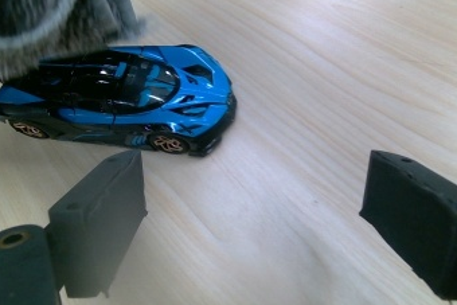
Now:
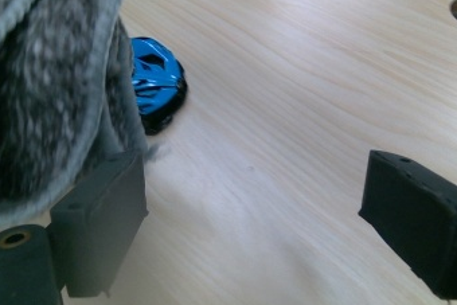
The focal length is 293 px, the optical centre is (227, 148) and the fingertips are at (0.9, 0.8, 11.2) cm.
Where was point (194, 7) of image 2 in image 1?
[236, 9]
